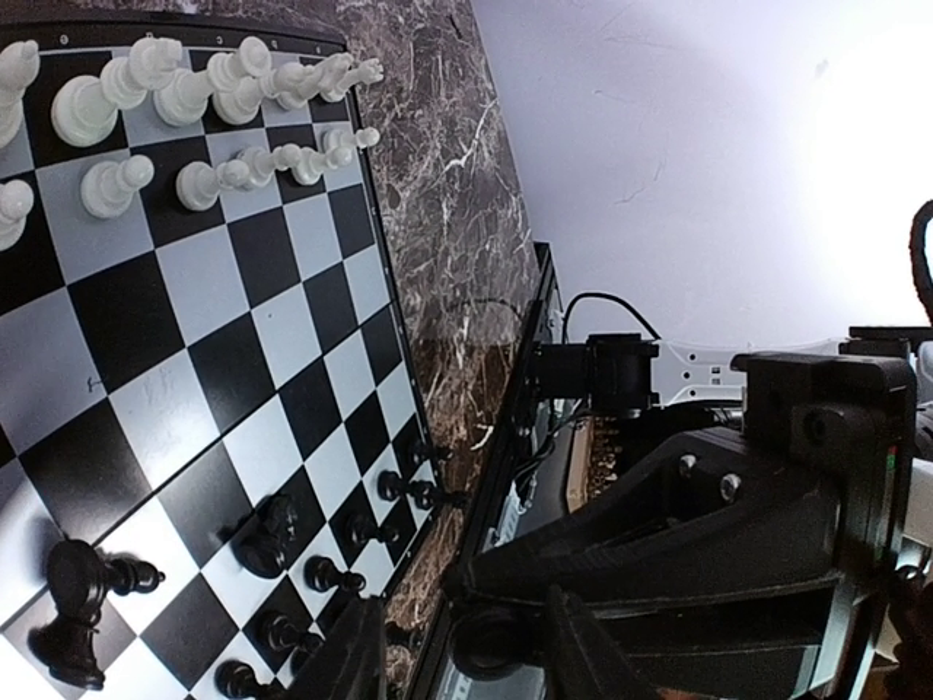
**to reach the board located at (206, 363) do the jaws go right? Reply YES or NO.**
NO

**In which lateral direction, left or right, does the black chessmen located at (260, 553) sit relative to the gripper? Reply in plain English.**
In the photo, the black chessmen located at (260, 553) is found to the left of the gripper.

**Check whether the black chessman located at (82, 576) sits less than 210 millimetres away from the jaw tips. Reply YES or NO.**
YES

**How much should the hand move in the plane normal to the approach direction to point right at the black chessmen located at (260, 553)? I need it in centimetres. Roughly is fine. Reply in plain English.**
The in-plane displacement from the gripper axis to the black chessmen located at (260, 553) amounts to 7 centimetres left and 4 centimetres down.

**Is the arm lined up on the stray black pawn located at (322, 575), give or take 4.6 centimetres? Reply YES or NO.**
NO

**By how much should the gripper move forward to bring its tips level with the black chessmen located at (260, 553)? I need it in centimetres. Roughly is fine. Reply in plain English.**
Along the tool axis, the black chessmen located at (260, 553) sits beyond the tool tip by 5 centimetres.

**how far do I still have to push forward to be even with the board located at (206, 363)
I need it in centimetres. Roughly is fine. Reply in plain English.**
The axial distance from the jaws to the board located at (206, 363) is 7 centimetres.

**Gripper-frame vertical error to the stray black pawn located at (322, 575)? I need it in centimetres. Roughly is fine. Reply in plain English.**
In the gripper's frame, the vertical correction needed to align with the stray black pawn located at (322, 575) is 7 centimetres down.

